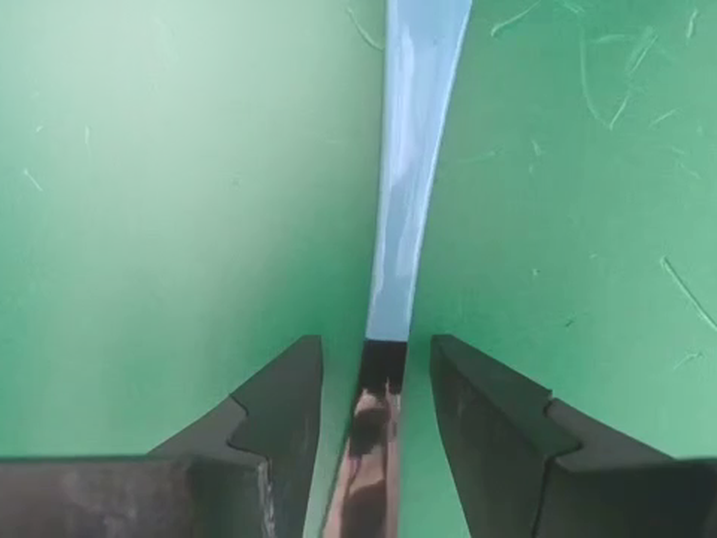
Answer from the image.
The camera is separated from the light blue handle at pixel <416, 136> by 9.6 centimetres.
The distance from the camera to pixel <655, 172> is 10.0 centimetres.
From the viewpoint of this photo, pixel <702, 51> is 9.9 centimetres away.
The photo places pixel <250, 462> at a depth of 5.1 centimetres.
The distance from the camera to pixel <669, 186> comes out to 10.1 centimetres.
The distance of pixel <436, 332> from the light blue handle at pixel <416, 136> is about 4.0 centimetres.
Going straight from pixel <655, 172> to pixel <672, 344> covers 3.6 centimetres.
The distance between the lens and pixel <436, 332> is 10.2 centimetres.
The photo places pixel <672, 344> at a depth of 10.4 centimetres.
